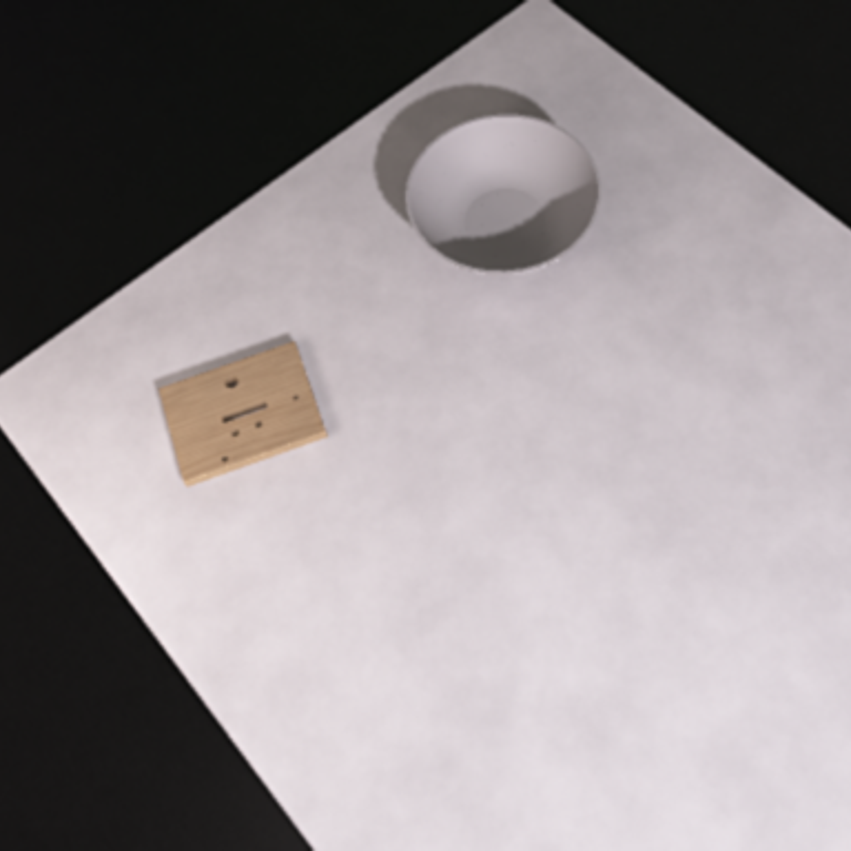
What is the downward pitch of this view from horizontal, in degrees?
65
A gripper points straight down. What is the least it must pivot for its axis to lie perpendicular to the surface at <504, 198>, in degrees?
1
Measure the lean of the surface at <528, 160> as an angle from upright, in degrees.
46
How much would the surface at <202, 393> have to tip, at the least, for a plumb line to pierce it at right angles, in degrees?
0
